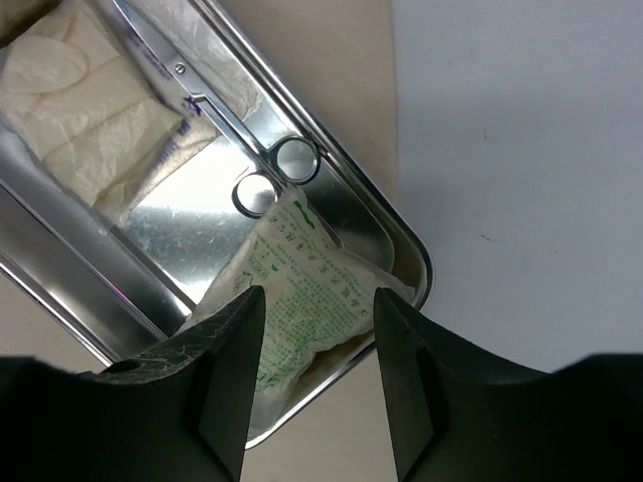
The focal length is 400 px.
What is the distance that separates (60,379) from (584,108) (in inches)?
10.81

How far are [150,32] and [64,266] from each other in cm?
13.2

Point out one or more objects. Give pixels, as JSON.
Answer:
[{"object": "steel tray", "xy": [397, 236]}]

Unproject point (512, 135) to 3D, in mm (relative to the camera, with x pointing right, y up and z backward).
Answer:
(112, 60, -227)

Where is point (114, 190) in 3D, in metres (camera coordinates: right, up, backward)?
(-0.106, 0.025, -0.202)

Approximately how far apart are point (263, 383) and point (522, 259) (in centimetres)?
17.0

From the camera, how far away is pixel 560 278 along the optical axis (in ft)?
0.805

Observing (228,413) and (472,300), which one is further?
(472,300)

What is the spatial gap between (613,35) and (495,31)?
2.67 inches

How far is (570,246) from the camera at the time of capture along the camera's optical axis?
0.242 m

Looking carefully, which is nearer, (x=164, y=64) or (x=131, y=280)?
(x=164, y=64)

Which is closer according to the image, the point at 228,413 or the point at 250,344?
the point at 228,413

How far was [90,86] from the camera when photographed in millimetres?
190

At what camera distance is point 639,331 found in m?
0.256

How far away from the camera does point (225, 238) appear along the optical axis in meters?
0.228

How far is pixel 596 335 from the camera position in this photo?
0.836 ft

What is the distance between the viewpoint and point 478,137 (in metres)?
0.226

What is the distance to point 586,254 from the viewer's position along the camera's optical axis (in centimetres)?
24.3
